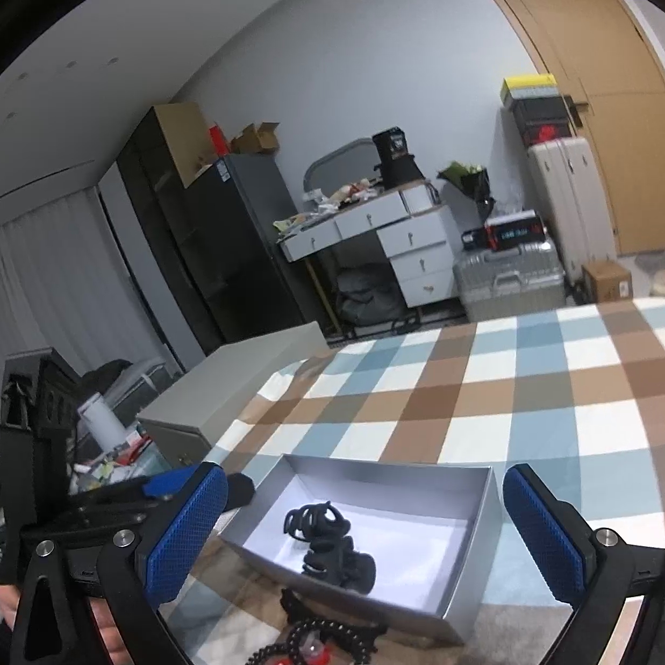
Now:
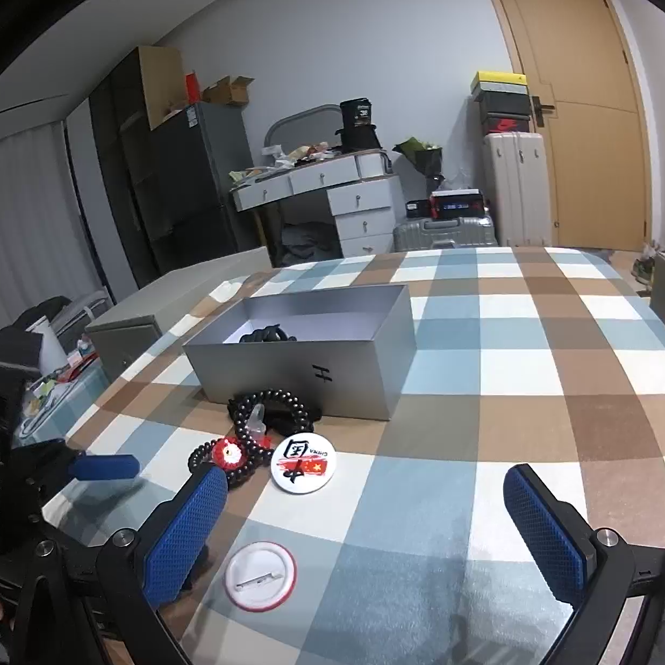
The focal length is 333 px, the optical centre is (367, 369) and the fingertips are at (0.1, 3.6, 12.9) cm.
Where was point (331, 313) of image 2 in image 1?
[395, 485]
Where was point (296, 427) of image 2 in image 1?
[357, 654]
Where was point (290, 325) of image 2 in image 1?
[345, 500]
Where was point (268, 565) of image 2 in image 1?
out of view
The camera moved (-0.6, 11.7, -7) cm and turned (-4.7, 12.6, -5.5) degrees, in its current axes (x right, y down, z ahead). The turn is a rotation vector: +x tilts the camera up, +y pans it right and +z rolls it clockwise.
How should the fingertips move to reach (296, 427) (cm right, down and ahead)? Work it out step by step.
Match in image 1: (357, 654)
Lens distortion: too large to triangulate
Estimated depth ≈ 22.2 cm
Right of the camera = (x - centre x) * depth / focal length = (296 - 367) * 22.2 / 333 = -4.7 cm
Down from the camera = (y - centre y) * depth / focal length = (427 - 369) * 22.2 / 333 = 3.9 cm
Offset = (right, down, depth) - fingertips = (-4.7, 3.9, 22.2) - (0.1, 3.6, 12.9) = (-4.8, 0.3, 9.3) cm
Between the fingers? no
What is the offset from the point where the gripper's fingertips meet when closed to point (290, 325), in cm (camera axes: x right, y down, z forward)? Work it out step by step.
Match in image 1: (345, 500)
Lens distortion: small
Corrected for the turn = (345, 500) rotated by (4.7, -12.6, 5.5) degrees = (259, 468)
Disparity in y = 468 - 325 = 143 px
Pixels from centre = 468 - 369 = 99 px
Depth = (focal length * move down - pixels from centre * move ahead) / disparity = (333 * 11.7 - 99 * (-7)) / 143 = (3896.1 - (-693)) / 143 = 4589.1 / 143 = 32.1 cm
Right of the camera ≈ -7.6 cm
Down from the camera ≈ -4.3 cm
Offset = (right, down, depth) - fingertips = (-7.6, -4.3, 32.1) - (0.1, 3.6, 12.9) = (-7.7, -7.9, 19.2) cm
Between the fingers? no
